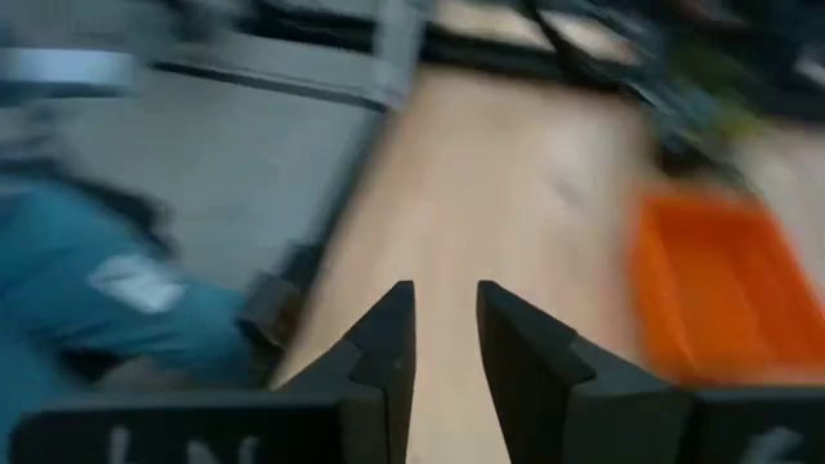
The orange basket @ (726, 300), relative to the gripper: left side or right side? Right.
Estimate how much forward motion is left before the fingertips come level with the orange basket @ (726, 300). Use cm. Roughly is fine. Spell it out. Twenty-three centimetres.
